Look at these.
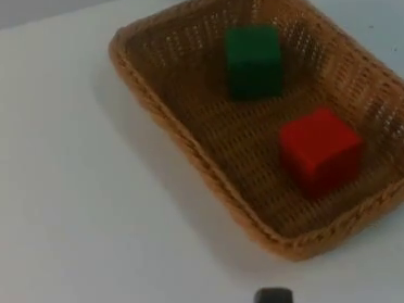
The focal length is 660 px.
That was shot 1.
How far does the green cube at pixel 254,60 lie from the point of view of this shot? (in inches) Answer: 23.3 inches
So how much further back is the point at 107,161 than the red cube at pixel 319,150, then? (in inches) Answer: 3.5 inches
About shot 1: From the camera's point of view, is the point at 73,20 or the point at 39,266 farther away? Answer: The point at 73,20
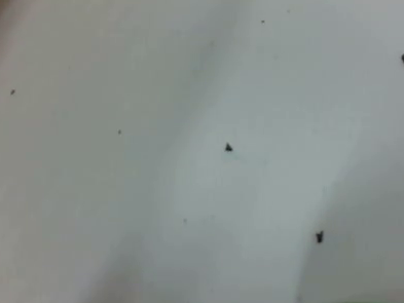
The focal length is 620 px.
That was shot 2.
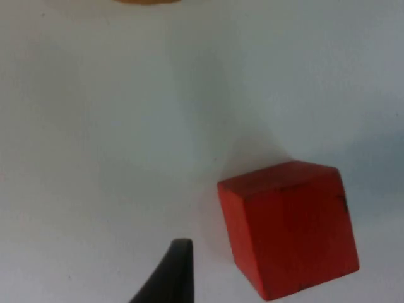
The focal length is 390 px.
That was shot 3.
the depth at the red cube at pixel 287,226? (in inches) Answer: 6.8 inches
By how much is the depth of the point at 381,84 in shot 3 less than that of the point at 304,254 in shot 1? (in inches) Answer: 9.2 inches
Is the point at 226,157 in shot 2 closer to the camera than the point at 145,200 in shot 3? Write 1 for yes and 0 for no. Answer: 1
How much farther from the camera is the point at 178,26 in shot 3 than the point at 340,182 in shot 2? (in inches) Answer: 2.7 inches
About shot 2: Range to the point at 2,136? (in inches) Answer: 5.5 inches
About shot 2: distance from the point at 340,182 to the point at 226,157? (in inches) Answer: 1.0 inches
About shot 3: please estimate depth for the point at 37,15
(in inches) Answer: 7.6 inches
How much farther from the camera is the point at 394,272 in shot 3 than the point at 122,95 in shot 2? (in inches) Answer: 3.9 inches
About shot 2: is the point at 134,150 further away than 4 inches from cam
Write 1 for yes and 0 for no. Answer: 1
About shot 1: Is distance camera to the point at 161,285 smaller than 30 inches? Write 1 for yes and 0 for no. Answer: 1
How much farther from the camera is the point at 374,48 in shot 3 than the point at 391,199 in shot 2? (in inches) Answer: 3.7 inches
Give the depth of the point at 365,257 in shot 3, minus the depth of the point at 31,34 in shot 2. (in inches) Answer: 3.6 inches
